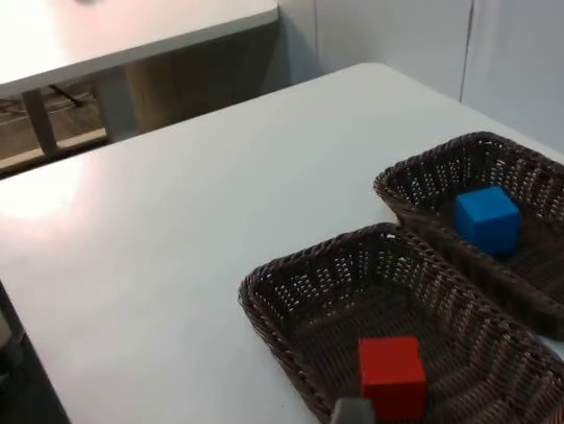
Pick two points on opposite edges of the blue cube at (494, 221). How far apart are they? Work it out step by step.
Actual span ~ 6.7 cm
Opposite edges: (455, 221), (519, 221)
Span in pixels = 519 - 455 = 64 px
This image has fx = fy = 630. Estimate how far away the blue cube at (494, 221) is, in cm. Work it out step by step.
Distance = focal length * actual span / span in pixels = 630 * 6.7 / 64 = 66.0 cm
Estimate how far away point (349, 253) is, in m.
0.640
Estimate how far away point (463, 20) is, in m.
0.921
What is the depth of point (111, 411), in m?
0.559
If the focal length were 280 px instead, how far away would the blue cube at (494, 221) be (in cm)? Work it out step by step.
Distance = focal length * actual span / span in pixels = 280 * 6.7 / 64 = 29.3 cm
